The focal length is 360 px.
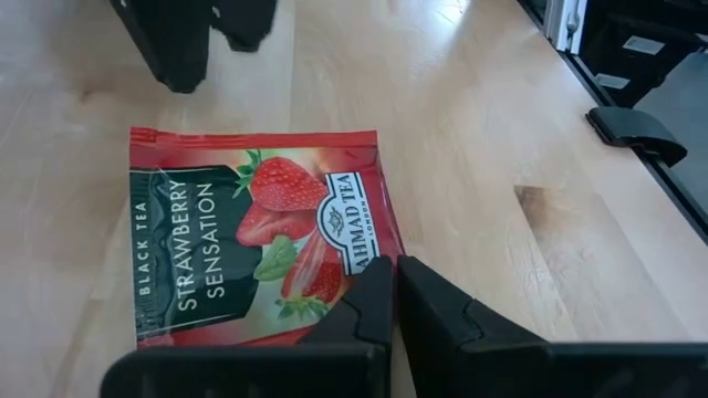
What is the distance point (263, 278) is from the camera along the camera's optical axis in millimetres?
125

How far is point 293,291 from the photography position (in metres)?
0.125

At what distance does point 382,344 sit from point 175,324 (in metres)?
0.081

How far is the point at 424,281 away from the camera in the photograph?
0.085 metres

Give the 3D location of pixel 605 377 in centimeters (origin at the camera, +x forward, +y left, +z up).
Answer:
(3.6, -2.5, -1.8)

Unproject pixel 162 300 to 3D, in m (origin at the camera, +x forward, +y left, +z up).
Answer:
(0.114, 0.062, -0.031)

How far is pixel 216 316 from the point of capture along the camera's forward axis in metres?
0.115

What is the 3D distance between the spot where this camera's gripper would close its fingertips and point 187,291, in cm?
6.7

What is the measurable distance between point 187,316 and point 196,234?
0.094 feet

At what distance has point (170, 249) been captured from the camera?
12.3cm

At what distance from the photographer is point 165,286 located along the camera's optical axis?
0.116 m

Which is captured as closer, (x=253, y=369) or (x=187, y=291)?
(x=253, y=369)

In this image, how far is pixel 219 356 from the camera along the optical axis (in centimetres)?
3.5

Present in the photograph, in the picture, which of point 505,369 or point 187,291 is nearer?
point 505,369

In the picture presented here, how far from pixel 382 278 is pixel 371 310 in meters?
0.018

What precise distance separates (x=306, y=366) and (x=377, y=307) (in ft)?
0.121

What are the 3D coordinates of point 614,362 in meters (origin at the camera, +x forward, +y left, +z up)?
(0.036, -0.026, -0.016)

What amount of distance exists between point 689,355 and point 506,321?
3.2 centimetres

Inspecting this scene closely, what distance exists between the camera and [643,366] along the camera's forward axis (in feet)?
0.117

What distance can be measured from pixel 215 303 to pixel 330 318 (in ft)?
0.217

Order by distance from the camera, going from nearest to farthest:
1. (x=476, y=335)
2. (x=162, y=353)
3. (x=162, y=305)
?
(x=162, y=353) < (x=476, y=335) < (x=162, y=305)

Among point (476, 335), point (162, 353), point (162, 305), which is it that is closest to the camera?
point (162, 353)

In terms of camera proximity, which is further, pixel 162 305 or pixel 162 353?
pixel 162 305

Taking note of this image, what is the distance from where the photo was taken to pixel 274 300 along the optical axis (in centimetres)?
12.2

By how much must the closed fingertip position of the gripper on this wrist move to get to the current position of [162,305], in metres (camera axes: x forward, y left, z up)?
(0.003, 0.072, -0.013)
